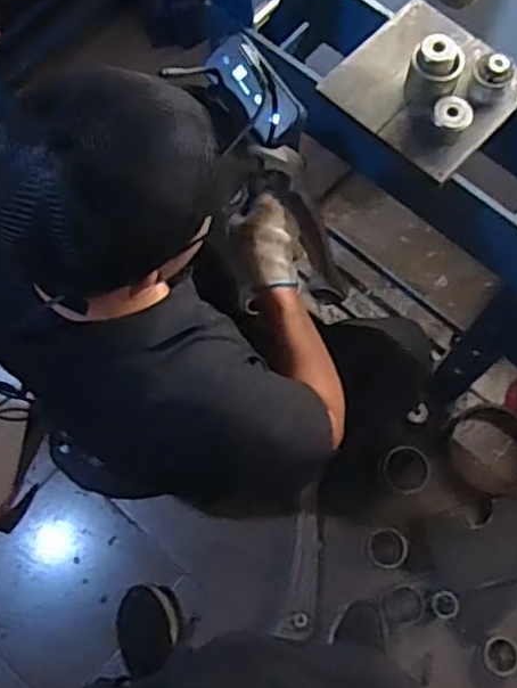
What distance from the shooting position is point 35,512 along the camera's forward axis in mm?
1329

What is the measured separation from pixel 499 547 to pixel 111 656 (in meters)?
0.721

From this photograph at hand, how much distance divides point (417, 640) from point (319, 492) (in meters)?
0.294

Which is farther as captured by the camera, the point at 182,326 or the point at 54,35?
the point at 54,35

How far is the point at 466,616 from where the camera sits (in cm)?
120.8

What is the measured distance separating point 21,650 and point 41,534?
0.213 metres

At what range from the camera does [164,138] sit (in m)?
0.533

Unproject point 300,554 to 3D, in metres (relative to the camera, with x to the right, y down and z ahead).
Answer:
(0.077, 0.385, 1.297)

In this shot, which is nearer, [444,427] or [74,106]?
[74,106]

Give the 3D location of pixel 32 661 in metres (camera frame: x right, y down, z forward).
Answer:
(-0.415, 0.583, 1.327)

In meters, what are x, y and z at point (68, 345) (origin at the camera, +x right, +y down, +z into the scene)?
(-0.186, 0.001, 0.696)

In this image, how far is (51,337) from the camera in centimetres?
68.8

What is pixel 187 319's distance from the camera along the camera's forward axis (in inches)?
28.86

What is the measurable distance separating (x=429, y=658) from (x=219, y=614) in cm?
38.7

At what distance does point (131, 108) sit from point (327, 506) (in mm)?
934

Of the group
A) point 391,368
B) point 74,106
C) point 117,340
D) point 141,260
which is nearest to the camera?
point 74,106

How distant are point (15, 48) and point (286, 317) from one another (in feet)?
3.402

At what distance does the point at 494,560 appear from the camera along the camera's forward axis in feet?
4.070

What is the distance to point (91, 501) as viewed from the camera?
1.332m

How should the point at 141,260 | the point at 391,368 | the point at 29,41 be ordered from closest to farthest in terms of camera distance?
the point at 141,260 → the point at 391,368 → the point at 29,41

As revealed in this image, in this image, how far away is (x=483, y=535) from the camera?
1254mm

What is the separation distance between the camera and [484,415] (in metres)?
1.350

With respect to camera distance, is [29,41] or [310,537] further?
[29,41]
